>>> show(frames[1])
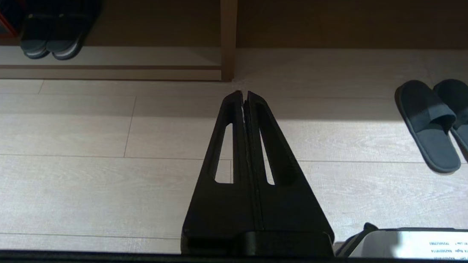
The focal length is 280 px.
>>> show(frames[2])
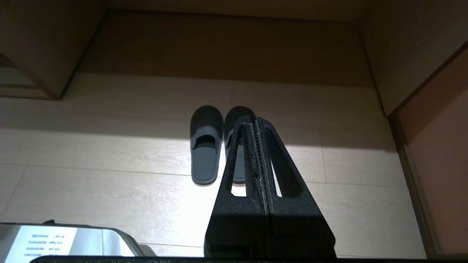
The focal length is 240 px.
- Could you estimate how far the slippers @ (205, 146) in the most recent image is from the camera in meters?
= 0.757
